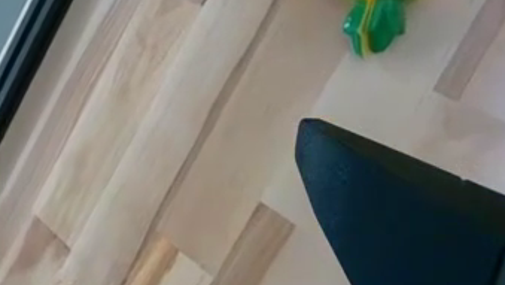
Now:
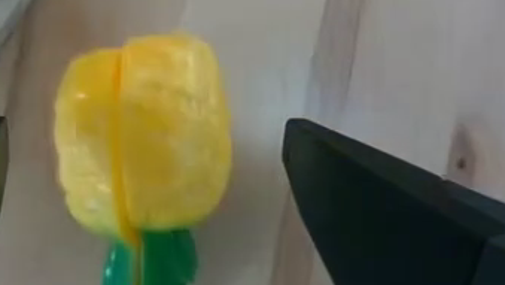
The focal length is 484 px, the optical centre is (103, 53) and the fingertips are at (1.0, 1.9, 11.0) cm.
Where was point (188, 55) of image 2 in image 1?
out of view
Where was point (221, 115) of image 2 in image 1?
out of view
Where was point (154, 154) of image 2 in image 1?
out of view
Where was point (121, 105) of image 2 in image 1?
out of view
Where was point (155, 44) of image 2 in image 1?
out of view
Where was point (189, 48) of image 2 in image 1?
out of view
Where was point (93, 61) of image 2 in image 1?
out of view
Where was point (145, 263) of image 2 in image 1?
[373, 11]
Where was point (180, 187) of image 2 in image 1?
out of view
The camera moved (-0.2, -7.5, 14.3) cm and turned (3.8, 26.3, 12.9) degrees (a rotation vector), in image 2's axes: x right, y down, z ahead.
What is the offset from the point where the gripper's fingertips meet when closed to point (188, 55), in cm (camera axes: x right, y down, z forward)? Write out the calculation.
Same point in image 1: out of view, so can't triangulate
Estimated depth ≈ 12.0 cm
Right of the camera = (x − centre x) × depth ÷ focal length = (188 − 103) × 12.0 ÷ 484 = 2.1 cm
Down from the camera = (y − centre y) × depth ÷ focal length = (55 − 53) × 12.0 ÷ 484 = 0.0 cm
Offset = (right, down, depth) − fingertips = (2.1, 0.0, 12.0) − (1.0, 1.9, 11.0) = (1.1, -1.9, 1.0) cm
Between the fingers? no
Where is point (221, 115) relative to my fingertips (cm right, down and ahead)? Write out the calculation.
Same point in image 1: out of view, so can't triangulate
Estimated depth ≈ 12.2 cm
Right of the camera = (x − centre x) × depth ÷ focal length = (221 − 103) × 12.2 ÷ 484 = 3.0 cm
Down from the camera = (y − centre y) × depth ÷ focal length = (115 − 53) × 12.2 ÷ 484 = 1.6 cm
Offset = (right, down, depth) − fingertips = (3.0, 1.6, 12.2) − (1.0, 1.9, 11.0) = (2.0, -0.3, 1.2) cm
Between the fingers? maybe
